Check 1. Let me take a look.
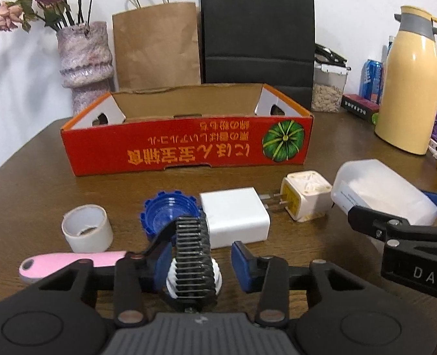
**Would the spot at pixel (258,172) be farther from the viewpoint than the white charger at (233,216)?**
yes

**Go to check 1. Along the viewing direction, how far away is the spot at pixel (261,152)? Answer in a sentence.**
The spot at pixel (261,152) sits about 305 millimetres away.

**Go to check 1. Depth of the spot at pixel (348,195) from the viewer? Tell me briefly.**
Roughly 171 millimetres from the viewpoint.

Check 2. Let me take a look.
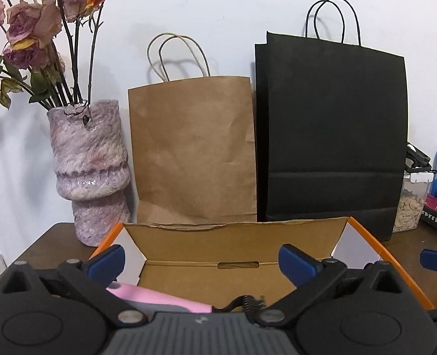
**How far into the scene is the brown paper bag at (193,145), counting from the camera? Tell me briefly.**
Roughly 364 millimetres.

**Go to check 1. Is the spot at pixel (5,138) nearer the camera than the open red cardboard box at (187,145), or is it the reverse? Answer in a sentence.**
I'd say the open red cardboard box at (187,145).

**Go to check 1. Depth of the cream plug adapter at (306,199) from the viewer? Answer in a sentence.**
It's about 209 millimetres away.

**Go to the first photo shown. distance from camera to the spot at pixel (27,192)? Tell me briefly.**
Approximately 262 millimetres.

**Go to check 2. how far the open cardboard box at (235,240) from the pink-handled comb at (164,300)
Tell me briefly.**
Best guess: 143 millimetres.

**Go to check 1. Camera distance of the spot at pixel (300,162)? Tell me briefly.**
Looks like 321 millimetres.

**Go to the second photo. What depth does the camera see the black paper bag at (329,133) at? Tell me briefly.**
Roughly 315 millimetres.

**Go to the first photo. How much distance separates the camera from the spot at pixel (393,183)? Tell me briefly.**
Around 157 millimetres.

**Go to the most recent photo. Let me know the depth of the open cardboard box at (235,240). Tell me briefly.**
Roughly 316 millimetres from the viewpoint.

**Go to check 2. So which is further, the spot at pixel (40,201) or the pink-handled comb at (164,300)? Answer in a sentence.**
The spot at pixel (40,201) is deeper.

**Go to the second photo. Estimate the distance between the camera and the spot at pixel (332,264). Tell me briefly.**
Depth: 91 millimetres.

